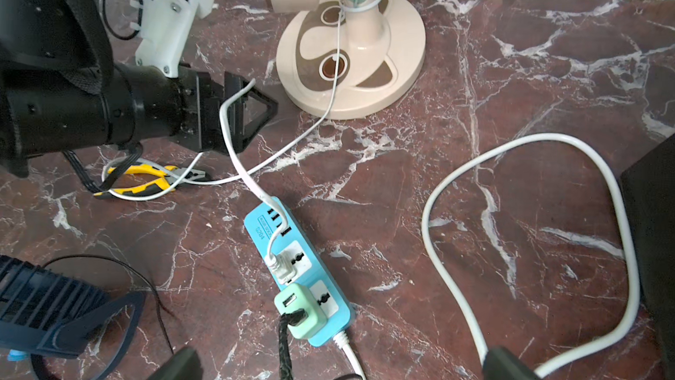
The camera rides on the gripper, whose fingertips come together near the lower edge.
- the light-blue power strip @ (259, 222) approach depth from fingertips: 22.7 cm
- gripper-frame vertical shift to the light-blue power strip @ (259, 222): Down 9.2 cm
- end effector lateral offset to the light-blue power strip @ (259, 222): Left 9.7 cm
